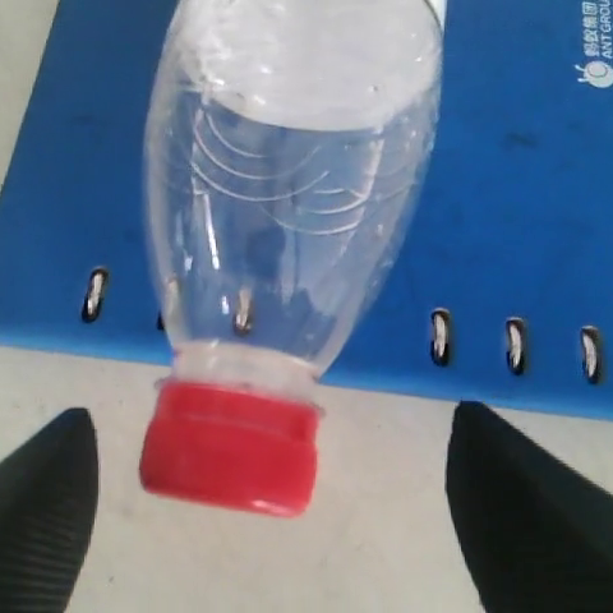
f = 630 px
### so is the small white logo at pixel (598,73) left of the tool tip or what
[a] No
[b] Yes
a

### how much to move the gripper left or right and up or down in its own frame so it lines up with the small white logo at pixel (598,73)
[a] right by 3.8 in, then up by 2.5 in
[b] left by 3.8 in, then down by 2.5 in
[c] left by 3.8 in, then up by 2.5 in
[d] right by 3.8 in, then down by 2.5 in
a

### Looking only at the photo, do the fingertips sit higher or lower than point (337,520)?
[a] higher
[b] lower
a

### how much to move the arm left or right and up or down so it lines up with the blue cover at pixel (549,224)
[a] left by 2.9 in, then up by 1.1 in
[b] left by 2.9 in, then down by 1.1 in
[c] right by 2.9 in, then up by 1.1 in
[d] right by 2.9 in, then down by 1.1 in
c

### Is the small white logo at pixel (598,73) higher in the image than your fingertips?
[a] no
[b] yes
b

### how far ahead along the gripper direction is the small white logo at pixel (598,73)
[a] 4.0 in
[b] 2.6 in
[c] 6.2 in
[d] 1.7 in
a

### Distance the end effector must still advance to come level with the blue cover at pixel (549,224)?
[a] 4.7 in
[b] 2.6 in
b

